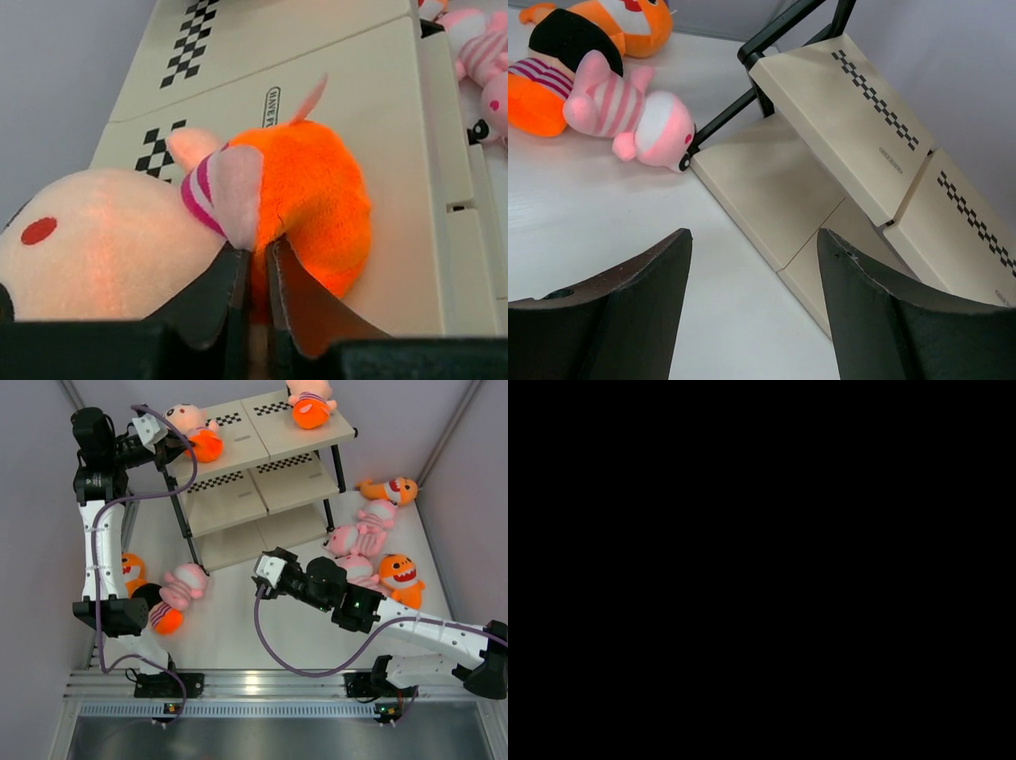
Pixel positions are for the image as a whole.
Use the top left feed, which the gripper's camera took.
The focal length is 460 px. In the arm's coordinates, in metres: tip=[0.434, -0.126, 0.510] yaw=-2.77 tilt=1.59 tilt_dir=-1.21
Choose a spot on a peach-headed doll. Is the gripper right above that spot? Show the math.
Peach-headed doll: at (295, 196)
Going straight down, the gripper lands at: (257, 244)
Offset right in the image ≈ 0.018 m
Offset up in the image ≈ 0.007 m
Image right, in the arm's axes = (cos(yaw), sin(yaw)) = (cos(-2.77), sin(-2.77)) = (-0.932, -0.363)
Image up, in the arm's axes = (-sin(yaw), cos(yaw)) = (0.363, -0.932)
Move = offset right × image right + offset up × image up = 0.018 × (-0.932, -0.363) + 0.007 × (0.363, -0.932) = (-0.014, -0.013) m
Goal = tip + move = (0.434, -0.126) + (-0.014, -0.013) = (0.420, -0.139) m
Length of the move = √((-0.014)² + (-0.013)²) = 0.019 m
Lined up (within 0.02 m)? 0.019 < 0.02, so yes
